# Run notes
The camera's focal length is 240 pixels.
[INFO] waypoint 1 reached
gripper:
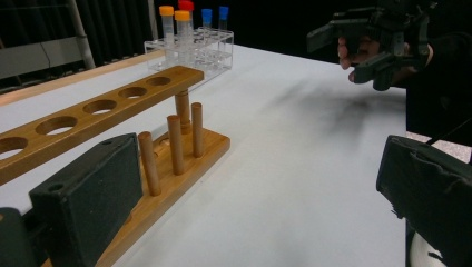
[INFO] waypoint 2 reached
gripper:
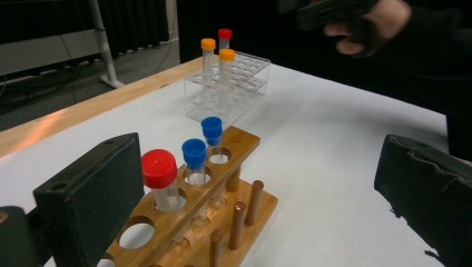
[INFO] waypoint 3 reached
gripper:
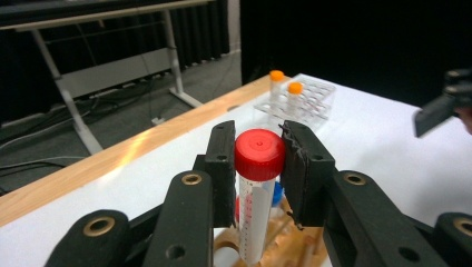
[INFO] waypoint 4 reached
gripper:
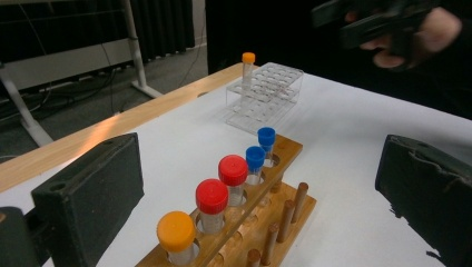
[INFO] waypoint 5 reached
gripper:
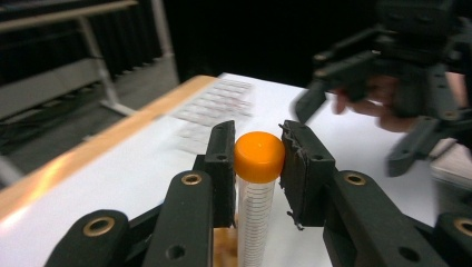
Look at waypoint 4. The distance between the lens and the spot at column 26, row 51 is 1531 millimeters.
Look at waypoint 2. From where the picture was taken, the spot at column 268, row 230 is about 252 millimeters away.
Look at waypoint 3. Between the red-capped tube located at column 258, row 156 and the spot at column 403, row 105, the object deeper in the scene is the spot at column 403, row 105.
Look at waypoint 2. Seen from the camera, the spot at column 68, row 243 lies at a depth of 58 millimeters.
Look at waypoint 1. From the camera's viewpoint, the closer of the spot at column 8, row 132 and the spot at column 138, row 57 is the spot at column 8, row 132.
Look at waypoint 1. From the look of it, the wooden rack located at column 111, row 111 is 170 millimeters from the camera.
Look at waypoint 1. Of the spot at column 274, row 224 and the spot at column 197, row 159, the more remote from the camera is the spot at column 197, row 159.
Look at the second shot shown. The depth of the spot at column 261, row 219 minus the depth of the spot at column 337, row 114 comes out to -207 millimeters.
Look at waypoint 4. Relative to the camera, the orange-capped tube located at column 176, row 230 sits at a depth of 140 millimeters.
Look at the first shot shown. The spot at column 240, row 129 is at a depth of 315 millimeters.
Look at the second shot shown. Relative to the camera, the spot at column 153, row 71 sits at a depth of 2079 millimeters.
